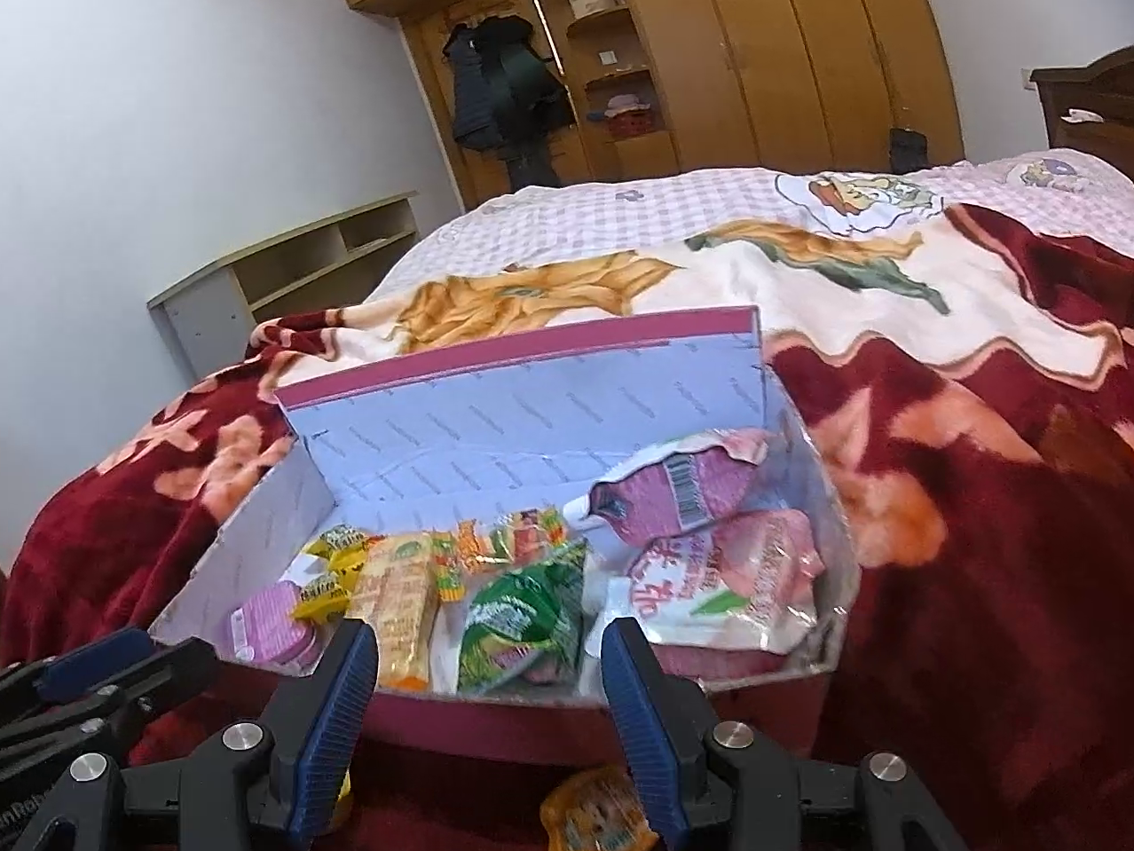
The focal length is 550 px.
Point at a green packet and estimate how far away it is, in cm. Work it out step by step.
Location: (523, 620)
Edges: (467, 613), (580, 620)
Span in pixels = sqrt((580 - 467)^2 + (620 - 613)^2) = 113 px
True span ≈ 4.0 cm
Distance = focal length * true span / span in pixels = 550 * 4.0 / 113 = 19.5 cm
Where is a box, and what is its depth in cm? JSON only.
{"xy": [429, 440], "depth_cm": 30.8}
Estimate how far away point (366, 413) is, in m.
0.30
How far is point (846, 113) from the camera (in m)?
1.74
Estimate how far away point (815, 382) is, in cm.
28.6
